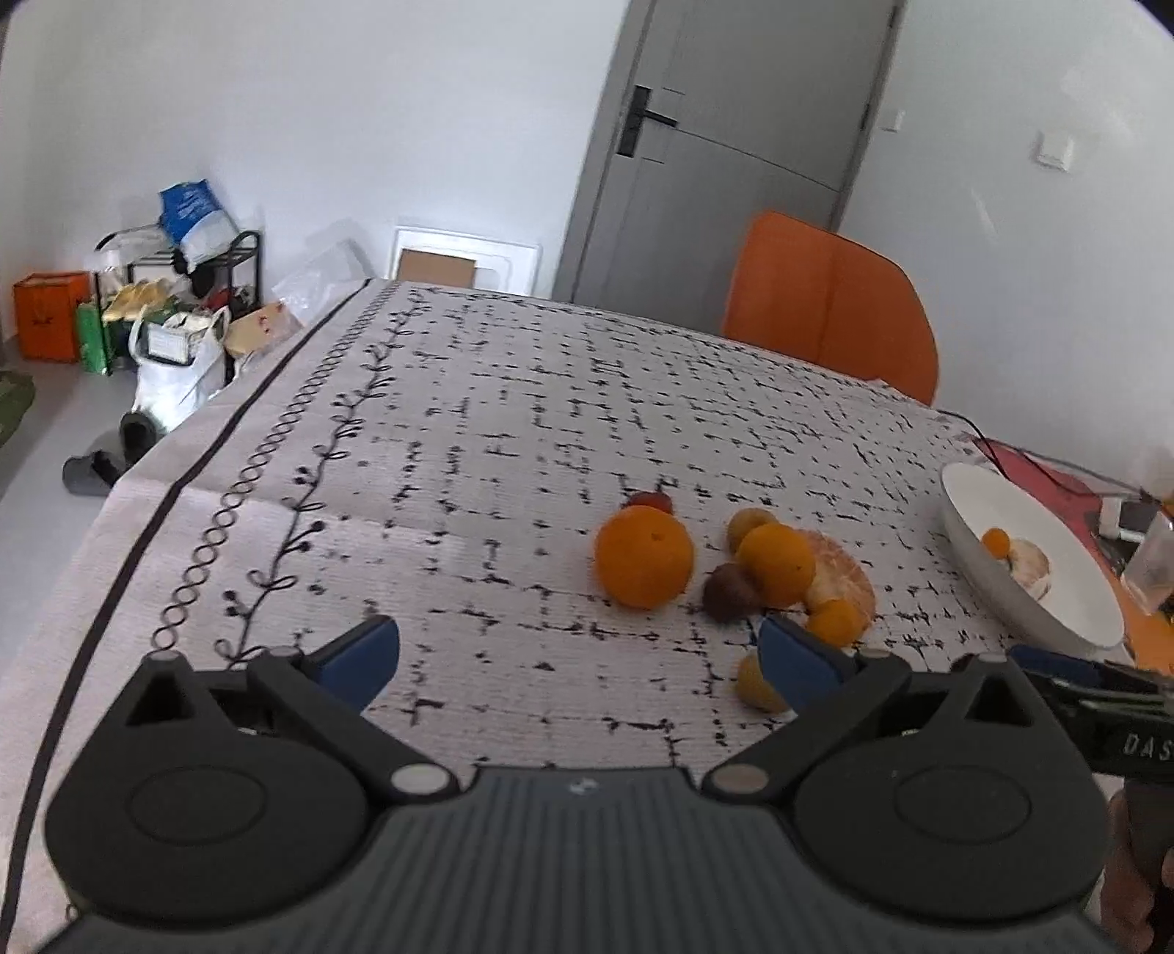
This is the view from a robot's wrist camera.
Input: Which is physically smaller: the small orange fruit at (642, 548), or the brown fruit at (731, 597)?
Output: The brown fruit
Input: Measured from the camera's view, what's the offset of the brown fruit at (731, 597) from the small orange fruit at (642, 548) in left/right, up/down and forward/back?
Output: Right by 1.6 inches; down by 0.9 inches; forward by 0.5 inches
